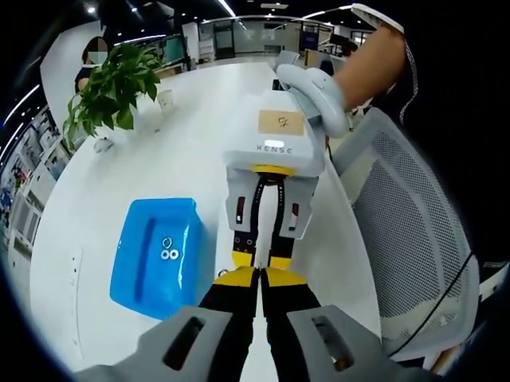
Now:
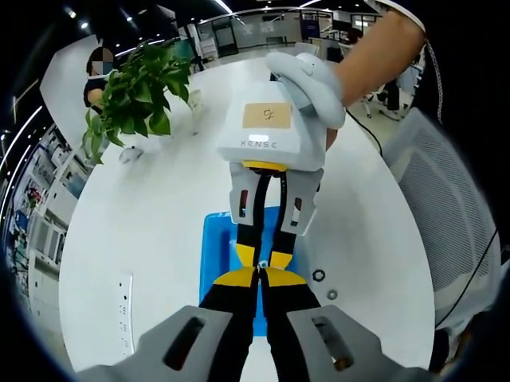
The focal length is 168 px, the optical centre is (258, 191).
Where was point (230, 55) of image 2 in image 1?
[227, 58]
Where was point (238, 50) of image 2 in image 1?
[235, 54]
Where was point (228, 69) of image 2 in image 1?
[211, 71]
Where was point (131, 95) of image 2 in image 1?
[104, 91]
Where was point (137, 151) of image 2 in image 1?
[108, 142]
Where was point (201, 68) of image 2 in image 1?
[188, 68]
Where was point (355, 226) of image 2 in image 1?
hidden
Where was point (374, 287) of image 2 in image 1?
hidden
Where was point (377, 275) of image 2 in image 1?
hidden
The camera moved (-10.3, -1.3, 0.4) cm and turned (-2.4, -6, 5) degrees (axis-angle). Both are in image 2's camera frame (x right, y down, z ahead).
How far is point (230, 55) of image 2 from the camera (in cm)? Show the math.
In image 1: (227, 58)
Lens distortion: too large to triangulate
Depth ≈ 436.0 cm
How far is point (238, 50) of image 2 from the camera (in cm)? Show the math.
In image 1: (235, 54)
Lens distortion: too large to triangulate
Depth ≈ 438.6 cm
